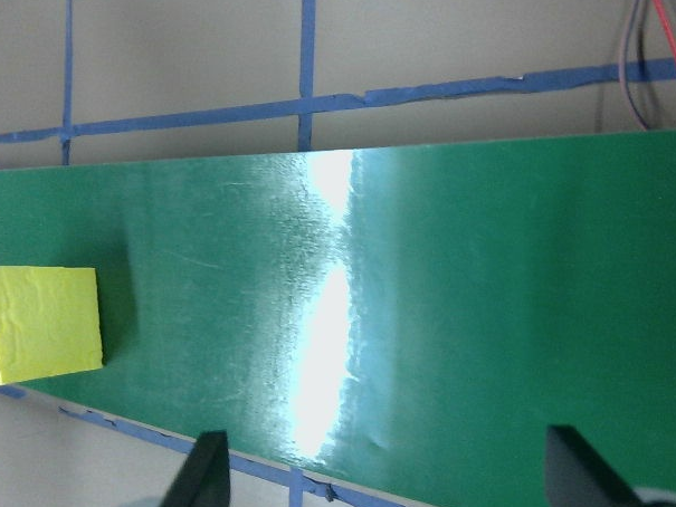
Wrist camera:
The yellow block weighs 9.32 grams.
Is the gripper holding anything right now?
No, nothing between its fingers

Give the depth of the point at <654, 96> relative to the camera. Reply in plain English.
Looks like 233 millimetres.

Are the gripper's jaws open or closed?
Open

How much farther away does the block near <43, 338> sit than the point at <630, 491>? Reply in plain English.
The block near <43, 338> is farther by 187 millimetres.

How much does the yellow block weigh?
9.32 grams

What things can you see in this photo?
Green board, yellow block, blue tape, wires, gripper fingers

